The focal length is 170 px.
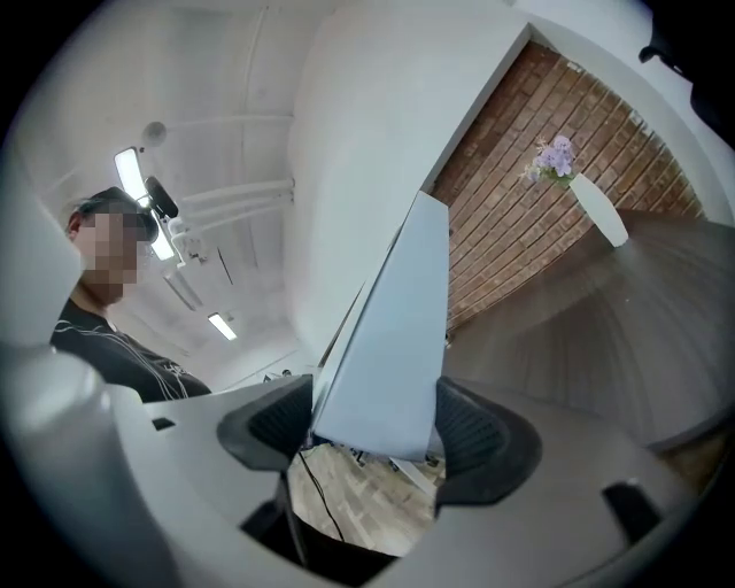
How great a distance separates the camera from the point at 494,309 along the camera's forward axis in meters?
0.780

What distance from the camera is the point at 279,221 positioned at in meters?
2.322

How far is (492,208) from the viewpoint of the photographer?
0.676 meters

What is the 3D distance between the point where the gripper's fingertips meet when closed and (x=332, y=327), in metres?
2.338

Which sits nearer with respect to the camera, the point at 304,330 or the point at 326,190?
the point at 326,190

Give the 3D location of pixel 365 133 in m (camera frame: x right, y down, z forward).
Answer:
(-0.026, -0.975, 0.829)

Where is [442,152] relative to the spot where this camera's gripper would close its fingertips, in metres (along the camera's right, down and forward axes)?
(0.332, -0.692, 0.509)

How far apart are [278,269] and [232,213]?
5.967ft

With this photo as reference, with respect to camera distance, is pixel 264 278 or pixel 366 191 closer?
pixel 366 191

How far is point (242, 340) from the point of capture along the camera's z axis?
4055 millimetres

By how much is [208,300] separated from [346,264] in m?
2.830

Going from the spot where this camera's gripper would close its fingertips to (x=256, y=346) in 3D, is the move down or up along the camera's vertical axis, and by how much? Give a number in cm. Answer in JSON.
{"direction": "down", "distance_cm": 136.9}

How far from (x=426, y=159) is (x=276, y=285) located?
3.607 m

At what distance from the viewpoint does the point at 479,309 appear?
91.3cm

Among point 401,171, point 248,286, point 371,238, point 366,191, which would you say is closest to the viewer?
point 401,171

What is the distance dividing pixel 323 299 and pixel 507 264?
196.0 cm

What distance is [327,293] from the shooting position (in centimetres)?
202.5

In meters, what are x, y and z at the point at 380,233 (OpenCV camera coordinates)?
(0.068, -0.392, 1.082)

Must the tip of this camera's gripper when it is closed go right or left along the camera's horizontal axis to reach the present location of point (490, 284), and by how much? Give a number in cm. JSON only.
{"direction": "right", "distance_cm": 65.2}

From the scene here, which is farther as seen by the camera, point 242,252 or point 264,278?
point 264,278

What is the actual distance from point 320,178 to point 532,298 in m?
1.654

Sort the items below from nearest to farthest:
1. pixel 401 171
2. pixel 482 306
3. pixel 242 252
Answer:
pixel 401 171, pixel 482 306, pixel 242 252

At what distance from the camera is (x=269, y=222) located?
2.224 metres

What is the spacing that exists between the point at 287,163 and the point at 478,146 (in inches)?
77.54

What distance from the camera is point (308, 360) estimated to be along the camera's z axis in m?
4.527

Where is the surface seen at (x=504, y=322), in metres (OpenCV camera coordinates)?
(0.521, 0.108, 0.569)

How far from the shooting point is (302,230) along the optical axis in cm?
192.1
